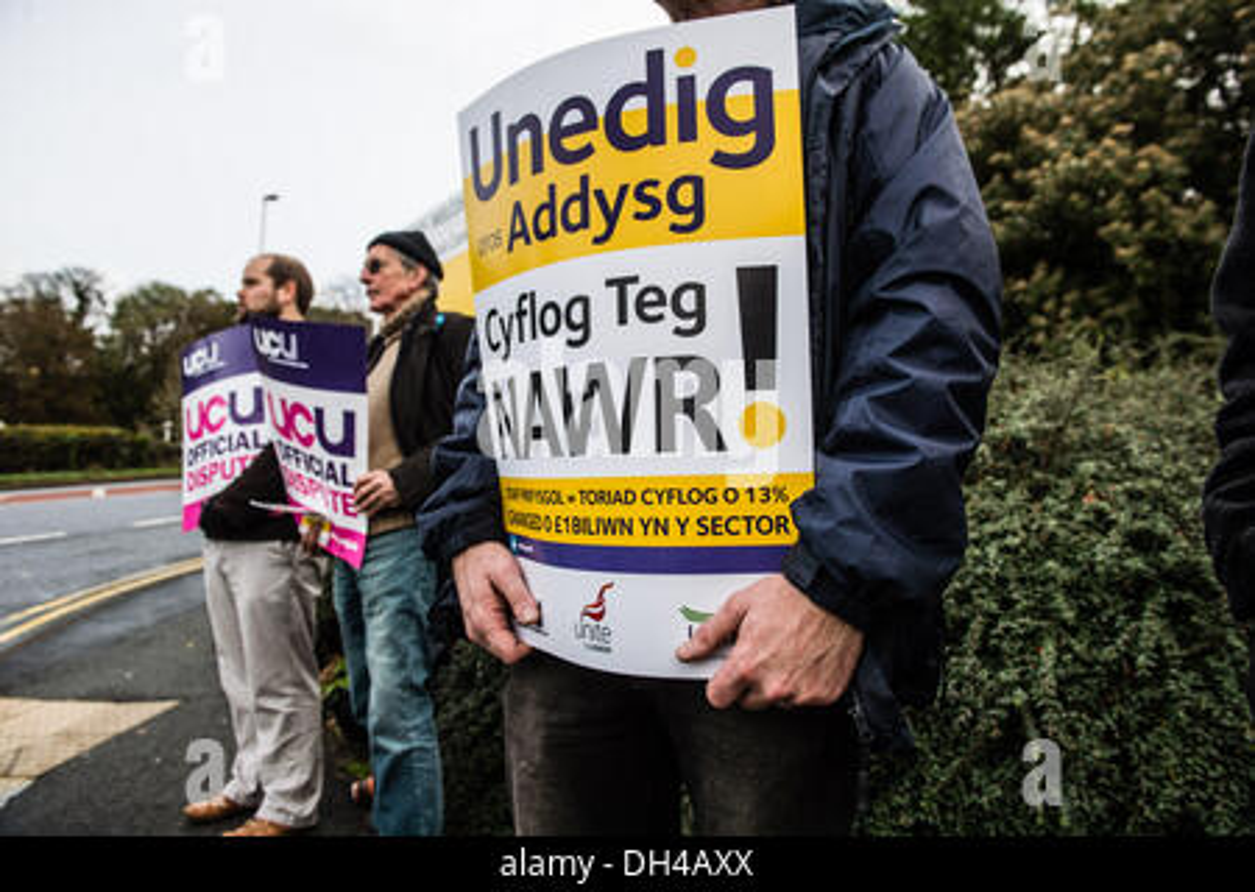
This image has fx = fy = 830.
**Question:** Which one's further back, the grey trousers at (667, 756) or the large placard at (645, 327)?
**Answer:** The grey trousers is more distant.

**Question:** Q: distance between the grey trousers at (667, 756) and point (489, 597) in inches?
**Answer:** About 11.2 inches, straight-line.

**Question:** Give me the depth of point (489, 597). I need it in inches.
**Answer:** Estimated at 37.8 inches.

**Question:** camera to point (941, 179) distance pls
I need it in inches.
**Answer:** I'd estimate 31.6 inches.

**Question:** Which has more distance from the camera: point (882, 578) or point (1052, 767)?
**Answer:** Farther: point (1052, 767)

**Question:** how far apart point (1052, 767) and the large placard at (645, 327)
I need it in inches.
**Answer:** The distance is about 45.1 inches.

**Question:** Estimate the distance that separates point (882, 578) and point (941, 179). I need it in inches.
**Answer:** About 15.4 inches apart.

